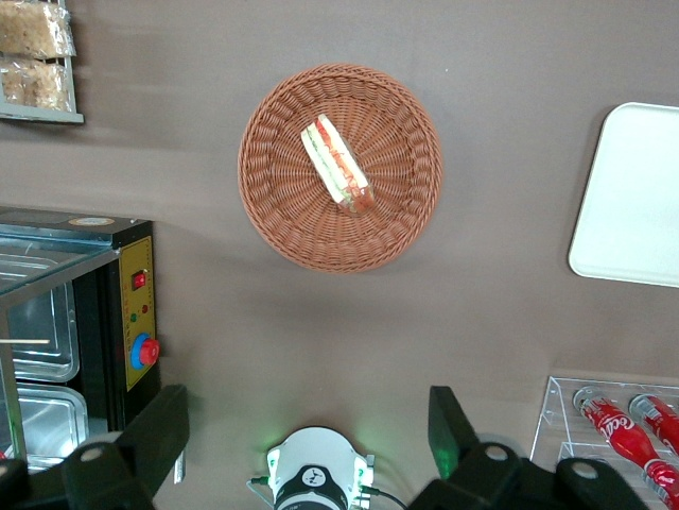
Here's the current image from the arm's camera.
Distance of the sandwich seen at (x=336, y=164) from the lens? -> Depth: 53.9cm.
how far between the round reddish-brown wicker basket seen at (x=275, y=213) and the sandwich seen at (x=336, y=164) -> About 15.1cm apart.
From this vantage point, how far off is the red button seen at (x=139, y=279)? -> Depth: 64.1cm.
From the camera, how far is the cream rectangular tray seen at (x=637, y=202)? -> Approximately 63.2cm.
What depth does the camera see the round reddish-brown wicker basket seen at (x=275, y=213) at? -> That's 64.2cm.
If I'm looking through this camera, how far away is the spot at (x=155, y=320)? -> About 72.2cm.
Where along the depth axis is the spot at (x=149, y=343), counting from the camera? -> About 66.9cm from the camera.
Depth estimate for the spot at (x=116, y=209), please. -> Somewhere near 67.4cm.
